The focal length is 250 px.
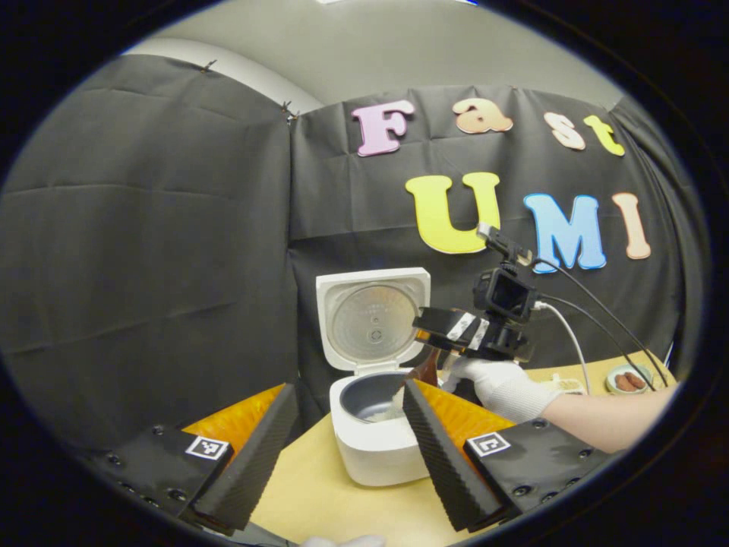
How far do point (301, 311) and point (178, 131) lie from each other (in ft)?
3.19

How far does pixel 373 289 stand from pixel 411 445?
1.144 feet

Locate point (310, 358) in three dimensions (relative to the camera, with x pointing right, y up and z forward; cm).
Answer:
(-23.8, -44.1, 101.5)

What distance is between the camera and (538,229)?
71.7 centimetres

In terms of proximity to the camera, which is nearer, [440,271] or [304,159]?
[440,271]

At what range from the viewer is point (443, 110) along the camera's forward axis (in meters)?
0.81

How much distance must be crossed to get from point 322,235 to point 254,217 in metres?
0.29

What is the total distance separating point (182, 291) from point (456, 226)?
3.100ft

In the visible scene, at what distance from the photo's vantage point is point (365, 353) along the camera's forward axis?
0.55 metres

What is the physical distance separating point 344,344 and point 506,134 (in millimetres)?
1078

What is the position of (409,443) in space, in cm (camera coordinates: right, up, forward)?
(7.4, -28.7, 27.4)

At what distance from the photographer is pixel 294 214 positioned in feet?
3.38

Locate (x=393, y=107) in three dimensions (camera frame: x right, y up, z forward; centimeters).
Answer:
(15.8, 89.0, 88.8)

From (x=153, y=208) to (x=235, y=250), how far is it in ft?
1.11

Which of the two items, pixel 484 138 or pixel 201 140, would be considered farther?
pixel 484 138

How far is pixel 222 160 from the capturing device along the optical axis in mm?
683

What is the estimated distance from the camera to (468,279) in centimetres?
82.7

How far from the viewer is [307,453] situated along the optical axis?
1.295ft

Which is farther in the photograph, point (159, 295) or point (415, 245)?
point (415, 245)

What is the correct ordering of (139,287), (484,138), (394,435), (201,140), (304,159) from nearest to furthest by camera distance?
1. (394,435)
2. (139,287)
3. (201,140)
4. (484,138)
5. (304,159)

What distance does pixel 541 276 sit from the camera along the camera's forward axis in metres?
0.72

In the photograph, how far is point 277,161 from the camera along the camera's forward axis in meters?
0.95

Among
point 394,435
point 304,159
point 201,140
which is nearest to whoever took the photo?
point 394,435
